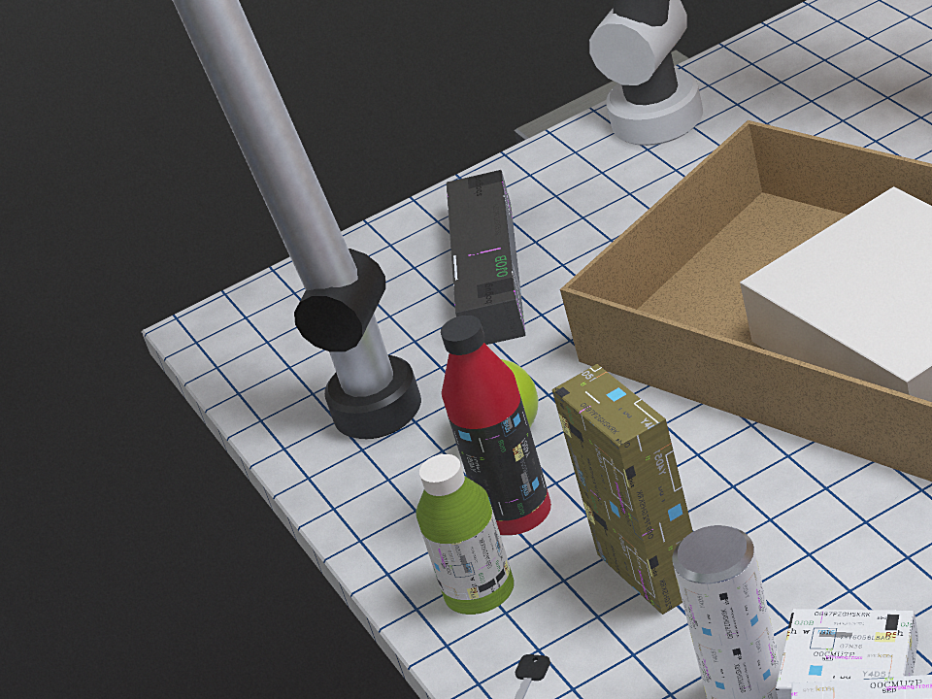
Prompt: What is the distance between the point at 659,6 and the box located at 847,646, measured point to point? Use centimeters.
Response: Around 73 cm.

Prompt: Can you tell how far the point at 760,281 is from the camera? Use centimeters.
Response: Depth: 179 cm.

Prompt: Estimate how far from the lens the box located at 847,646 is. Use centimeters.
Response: The depth is 151 cm.

